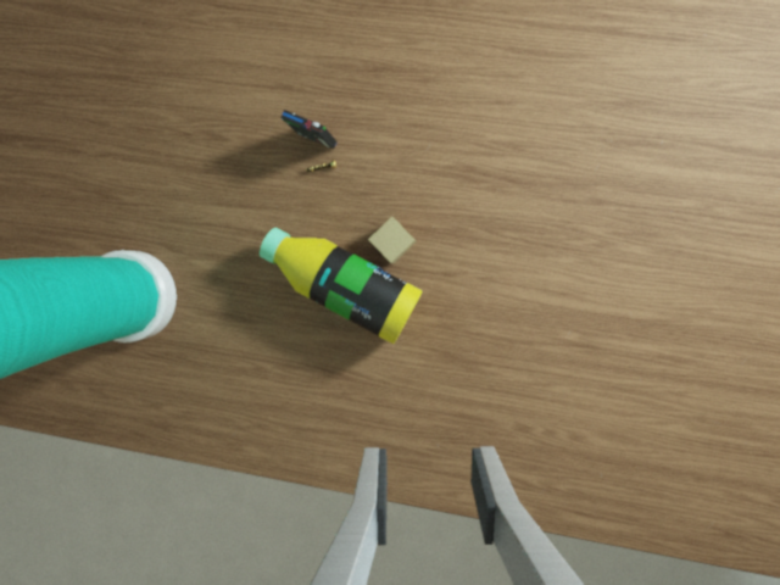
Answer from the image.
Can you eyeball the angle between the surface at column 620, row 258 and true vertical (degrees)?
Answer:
90
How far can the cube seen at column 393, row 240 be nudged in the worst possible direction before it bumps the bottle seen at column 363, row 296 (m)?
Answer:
0.009
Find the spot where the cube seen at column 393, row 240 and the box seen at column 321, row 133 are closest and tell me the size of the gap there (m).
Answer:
0.088
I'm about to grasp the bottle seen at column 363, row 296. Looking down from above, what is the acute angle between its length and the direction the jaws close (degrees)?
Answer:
29
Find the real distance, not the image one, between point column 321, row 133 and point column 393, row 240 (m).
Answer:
0.109
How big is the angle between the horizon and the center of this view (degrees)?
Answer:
83
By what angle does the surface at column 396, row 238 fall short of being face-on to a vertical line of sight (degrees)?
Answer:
0
